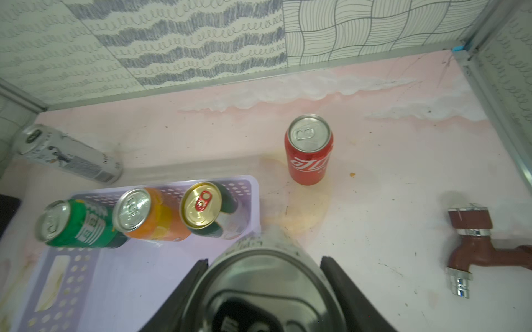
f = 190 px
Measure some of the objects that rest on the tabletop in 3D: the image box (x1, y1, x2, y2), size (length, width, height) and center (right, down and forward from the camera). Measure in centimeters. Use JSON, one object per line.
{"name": "red soda can", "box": [285, 114, 333, 185], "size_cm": [6.3, 5.7, 11.4], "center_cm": [6.4, -1.1, 28.9]}

